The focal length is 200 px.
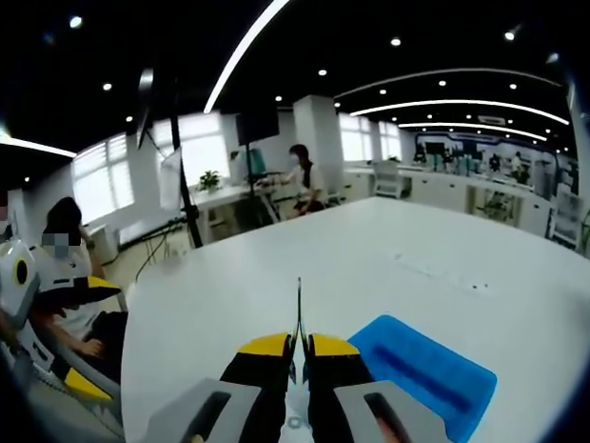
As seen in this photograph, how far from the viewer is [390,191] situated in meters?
2.640

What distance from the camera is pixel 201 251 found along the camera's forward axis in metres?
0.587

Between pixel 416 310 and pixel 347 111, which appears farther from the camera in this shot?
pixel 347 111

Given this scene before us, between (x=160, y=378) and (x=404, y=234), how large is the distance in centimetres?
64.8

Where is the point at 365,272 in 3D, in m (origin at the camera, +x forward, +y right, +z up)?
(0.378, 0.142, -0.102)

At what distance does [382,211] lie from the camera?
78.0 centimetres

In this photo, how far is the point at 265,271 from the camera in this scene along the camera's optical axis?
0.438m

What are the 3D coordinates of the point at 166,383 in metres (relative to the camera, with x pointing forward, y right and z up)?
(0.158, -0.172, -0.206)

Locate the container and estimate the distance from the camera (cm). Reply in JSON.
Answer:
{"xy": [423, 373], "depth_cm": 14.0}

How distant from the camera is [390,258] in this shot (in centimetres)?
41.6

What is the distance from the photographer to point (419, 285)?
306 mm

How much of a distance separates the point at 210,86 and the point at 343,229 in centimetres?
369.8

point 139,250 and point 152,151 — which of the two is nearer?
point 139,250

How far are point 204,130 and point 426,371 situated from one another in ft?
15.310

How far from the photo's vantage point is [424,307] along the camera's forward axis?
0.251m

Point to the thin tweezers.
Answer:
[299, 312]

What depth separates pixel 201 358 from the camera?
0.209 meters

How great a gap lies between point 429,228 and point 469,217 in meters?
0.284

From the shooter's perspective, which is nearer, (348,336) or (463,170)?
(348,336)
